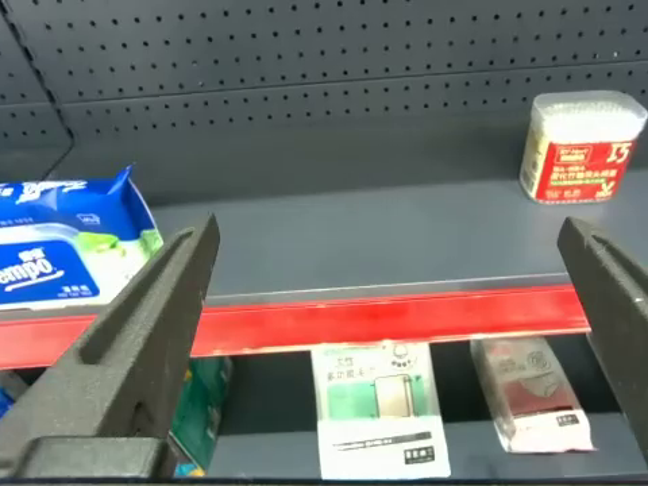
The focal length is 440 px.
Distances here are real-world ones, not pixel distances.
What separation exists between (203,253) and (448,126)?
48.5cm

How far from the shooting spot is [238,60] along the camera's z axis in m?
0.563

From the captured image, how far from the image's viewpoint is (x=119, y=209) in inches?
13.30

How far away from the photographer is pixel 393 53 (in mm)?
542

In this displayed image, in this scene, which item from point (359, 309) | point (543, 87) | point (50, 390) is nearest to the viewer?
point (50, 390)

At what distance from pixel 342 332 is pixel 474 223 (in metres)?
0.155

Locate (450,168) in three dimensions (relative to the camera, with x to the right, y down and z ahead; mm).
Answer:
(136, -80, 472)

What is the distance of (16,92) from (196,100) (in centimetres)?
21.4

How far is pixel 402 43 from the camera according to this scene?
0.535 metres

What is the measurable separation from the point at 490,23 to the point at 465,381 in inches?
21.15

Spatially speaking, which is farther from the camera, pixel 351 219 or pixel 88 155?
pixel 88 155

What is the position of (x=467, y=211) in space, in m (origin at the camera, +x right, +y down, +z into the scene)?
(0.135, -0.030, 0.409)

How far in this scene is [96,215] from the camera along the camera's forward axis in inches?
13.38

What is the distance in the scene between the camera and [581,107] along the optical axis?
14.39 inches

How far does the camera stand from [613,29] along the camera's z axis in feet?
1.665

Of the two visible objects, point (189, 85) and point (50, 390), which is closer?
point (50, 390)

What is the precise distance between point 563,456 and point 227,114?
2.214ft

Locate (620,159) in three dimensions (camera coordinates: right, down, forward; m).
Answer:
(0.256, -0.072, 0.368)

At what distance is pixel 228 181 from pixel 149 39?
0.209 m

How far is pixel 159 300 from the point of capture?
9.7cm

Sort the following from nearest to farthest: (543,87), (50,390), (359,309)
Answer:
(50,390)
(359,309)
(543,87)

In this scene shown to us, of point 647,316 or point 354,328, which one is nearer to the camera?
point 647,316

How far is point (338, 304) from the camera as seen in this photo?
0.351m
